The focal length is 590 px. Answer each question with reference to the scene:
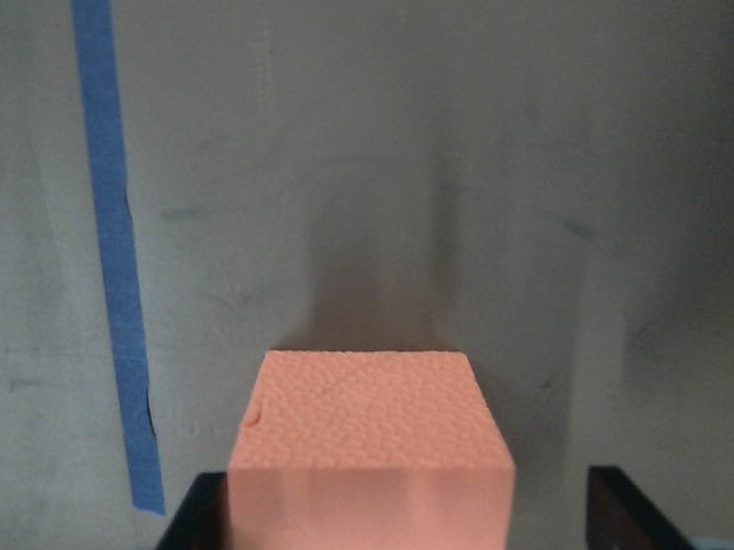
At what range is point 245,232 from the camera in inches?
6.50

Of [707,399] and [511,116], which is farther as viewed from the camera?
[707,399]

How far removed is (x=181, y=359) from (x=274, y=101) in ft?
0.261

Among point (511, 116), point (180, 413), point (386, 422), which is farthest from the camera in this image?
point (180, 413)

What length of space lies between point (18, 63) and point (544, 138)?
140mm

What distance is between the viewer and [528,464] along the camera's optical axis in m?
0.187

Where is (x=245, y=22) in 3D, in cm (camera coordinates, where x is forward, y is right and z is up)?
(15.0, -3.1, 6.5)

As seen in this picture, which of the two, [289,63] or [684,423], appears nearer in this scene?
[289,63]

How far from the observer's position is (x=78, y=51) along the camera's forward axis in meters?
0.151

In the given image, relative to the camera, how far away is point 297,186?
16.2cm

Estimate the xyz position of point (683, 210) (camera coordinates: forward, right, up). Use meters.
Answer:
(0.166, 0.088, 0.018)

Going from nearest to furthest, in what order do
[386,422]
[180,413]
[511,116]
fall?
1. [386,422]
2. [511,116]
3. [180,413]

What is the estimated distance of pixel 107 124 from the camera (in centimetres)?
15.6

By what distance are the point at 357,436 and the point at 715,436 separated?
125mm

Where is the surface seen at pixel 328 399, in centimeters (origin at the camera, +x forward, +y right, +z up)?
(14.5, -1.0, -3.0)

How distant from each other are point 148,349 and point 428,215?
91 millimetres

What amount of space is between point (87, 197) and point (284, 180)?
0.179 feet

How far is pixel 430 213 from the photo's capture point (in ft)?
0.540

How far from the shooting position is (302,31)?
15.1cm

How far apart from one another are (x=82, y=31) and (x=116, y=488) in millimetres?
135

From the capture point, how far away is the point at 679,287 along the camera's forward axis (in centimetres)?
17.2

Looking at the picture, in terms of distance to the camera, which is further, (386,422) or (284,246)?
(284,246)

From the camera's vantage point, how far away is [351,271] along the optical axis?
169 millimetres
